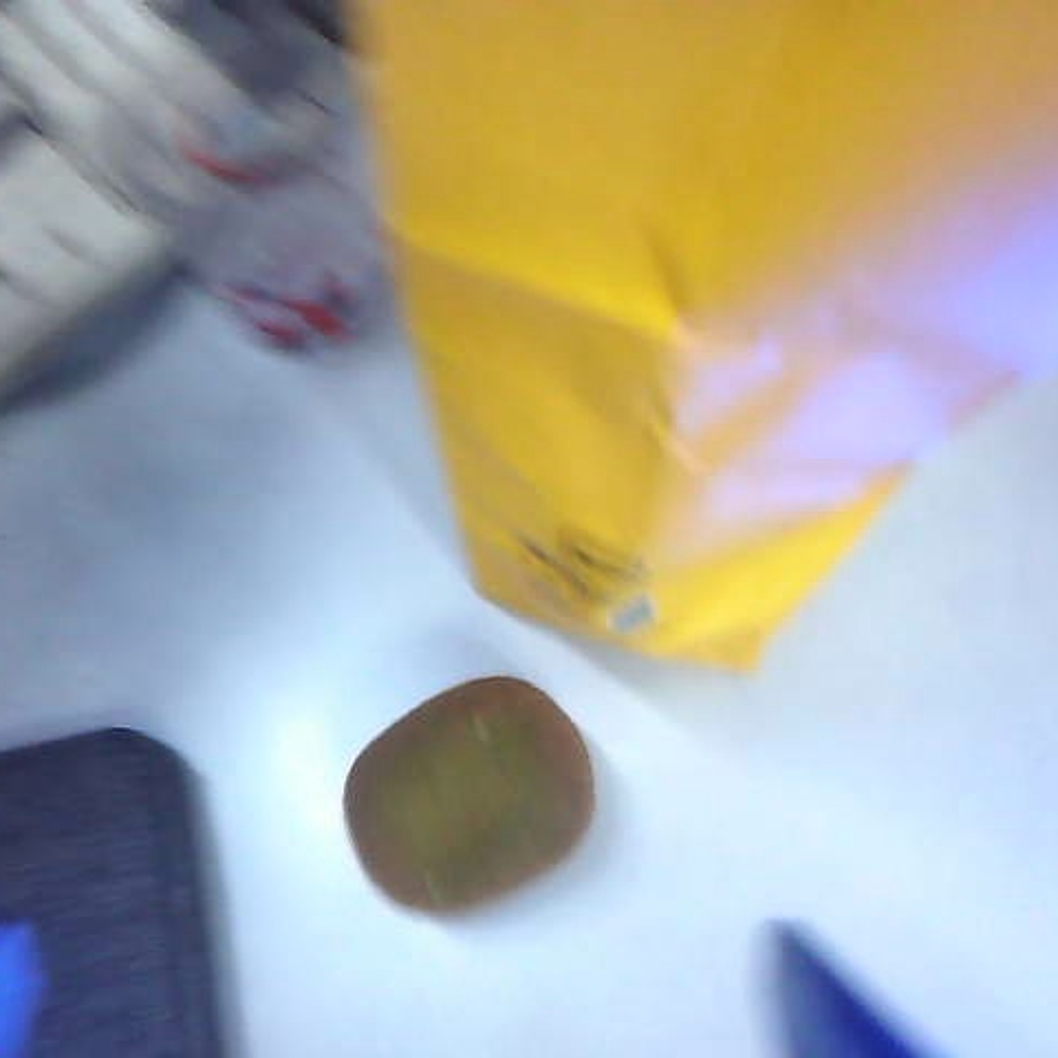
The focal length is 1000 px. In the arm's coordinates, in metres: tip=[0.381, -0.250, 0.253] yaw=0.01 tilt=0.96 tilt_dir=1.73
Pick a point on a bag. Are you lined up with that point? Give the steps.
Bag: pixel (708, 289)
Spot straight below the gripper: (599, 985)
Gap right in the picture: about 0.037 m
Gap up in the picture: about 0.079 m
Picture right, in the arm's axes = (cos(yaw), sin(yaw)) = (cos(0.01), sin(0.01)) = (1.000, 0.010)
Picture up, in the arm's axes = (-sin(yaw), cos(yaw)) = (-0.010, 1.000)
Move = gap right * picture right + gap up * picture up = 0.037 * (1.000, 0.010) + 0.079 * (-0.010, 1.000) = (0.036, 0.079) m
Target = tip + move = (0.381, -0.250) + (0.036, 0.079) = (0.417, -0.171) m
Length of the move = sqrt(0.036^2 + 0.079^2) = 0.087 m
Lined up (within 0.02 m)? 0.087 >= 0.02, so no
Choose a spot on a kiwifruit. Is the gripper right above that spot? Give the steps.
Kiwifruit: pixel (470, 796)
Spot straight below the gripper: (599, 985)
Gap right in the picture: about -0.029 m
Gap up in the picture: about 0.045 m
Picture right, in the arm's axes = (cos(yaw), sin(yaw)) = (cos(0.01), sin(0.01)) = (1.000, 0.010)
Picture up, in the arm's axes = (-sin(yaw), cos(yaw)) = (-0.010, 1.000)
Move = gap right * picture right + gap up * picture up = -0.029 * (1.000, 0.010) + 0.045 * (-0.010, 1.000) = (-0.029, 0.045) m
Target = tip + move = (0.381, -0.250) + (-0.029, 0.045) = (0.352, -0.205) m
Length of the move = sqrt((-0.029)^2 + 0.045^2) = 0.054 m
Lined up (within 0.02 m)? 0.054 >= 0.02, so no
